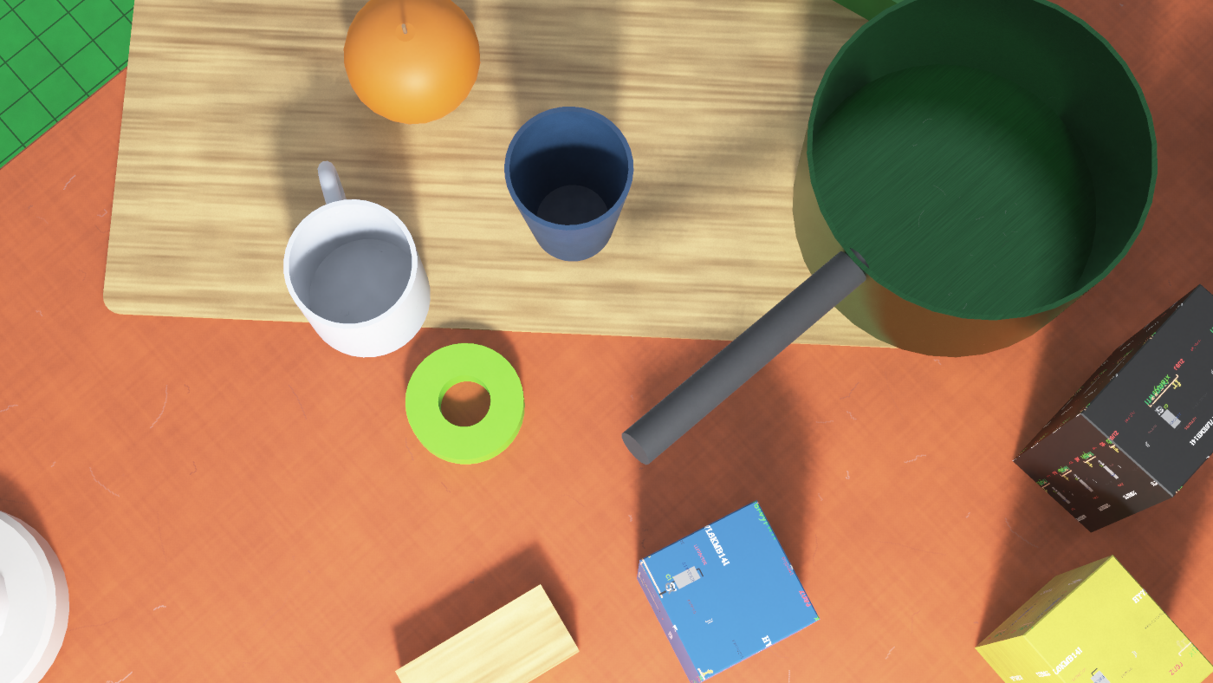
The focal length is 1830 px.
Which is farther away in this picture, the box at pixel [725, 593] or the spot at pixel [301, 172]? the spot at pixel [301, 172]
Find the distance between the spot at pixel [1098, 452] and the camera. (Unit: m) about 0.985 meters
Depth reading at the cup at pixel [569, 179] (m)? about 1.145 meters
Let me know the depth of the spot at pixel [1035, 211]. (Unit: m) about 1.148 meters
Give the 3D distance separating the spot at pixel [848, 257] and the cup at pixel [569, 179]. (Unit: m) about 0.205 meters
